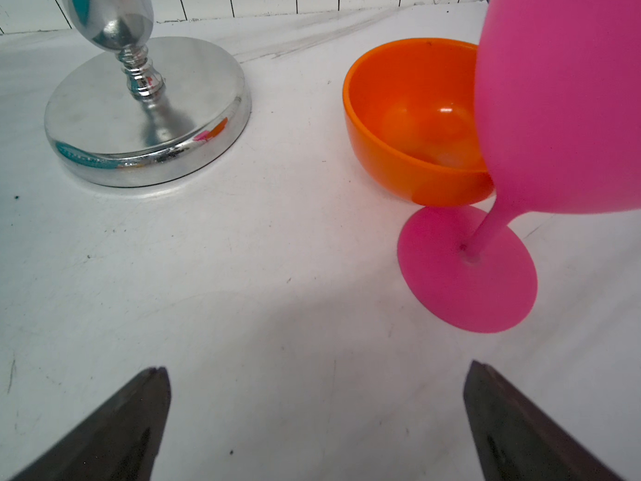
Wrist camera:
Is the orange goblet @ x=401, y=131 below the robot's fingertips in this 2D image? No.
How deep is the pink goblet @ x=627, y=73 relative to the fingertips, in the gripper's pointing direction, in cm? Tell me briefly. The pink goblet @ x=627, y=73: 0.7 centimetres.
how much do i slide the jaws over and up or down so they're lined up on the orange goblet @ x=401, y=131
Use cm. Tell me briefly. 5.9 centimetres right and 3.5 centimetres up should do it.
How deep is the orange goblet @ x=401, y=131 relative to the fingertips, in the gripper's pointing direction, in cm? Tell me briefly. 15.5 centimetres along the approach axis.
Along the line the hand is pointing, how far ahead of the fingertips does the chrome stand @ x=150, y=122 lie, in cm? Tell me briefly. The chrome stand @ x=150, y=122: 15.2 centimetres.
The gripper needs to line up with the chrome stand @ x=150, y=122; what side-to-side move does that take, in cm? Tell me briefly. Should be 11.5 centimetres left.
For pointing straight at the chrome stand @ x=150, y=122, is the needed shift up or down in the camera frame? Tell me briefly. Head up to aim at the chrome stand @ x=150, y=122.
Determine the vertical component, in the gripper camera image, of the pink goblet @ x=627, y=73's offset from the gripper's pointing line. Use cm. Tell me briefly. 8.2 centimetres up in the wrist view.
